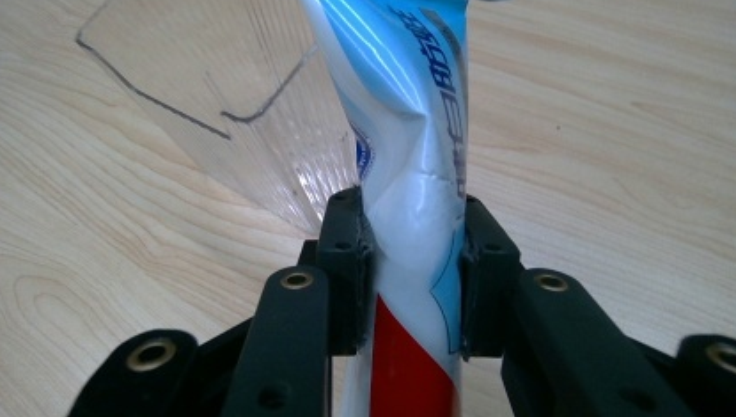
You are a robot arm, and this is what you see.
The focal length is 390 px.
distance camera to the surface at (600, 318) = 63 millimeters
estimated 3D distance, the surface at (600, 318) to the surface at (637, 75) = 261 millimeters
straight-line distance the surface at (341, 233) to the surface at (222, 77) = 199 millimeters
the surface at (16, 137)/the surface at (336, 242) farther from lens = the surface at (16, 137)
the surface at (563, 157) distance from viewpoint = 231 millimeters
